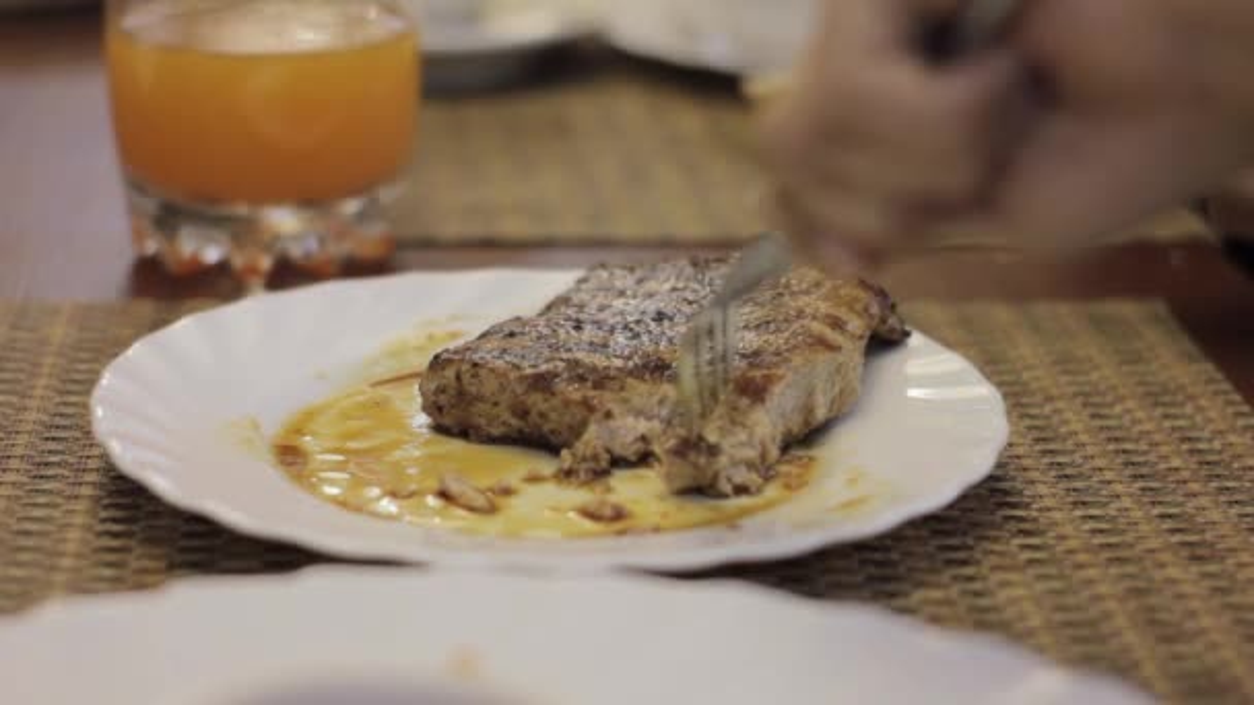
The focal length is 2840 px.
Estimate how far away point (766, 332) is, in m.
0.774
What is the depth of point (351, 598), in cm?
60.5
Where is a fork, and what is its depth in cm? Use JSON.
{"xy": [722, 326], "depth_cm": 74.3}
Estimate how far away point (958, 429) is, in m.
0.751
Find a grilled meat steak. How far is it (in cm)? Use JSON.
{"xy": [632, 374], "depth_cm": 75.0}
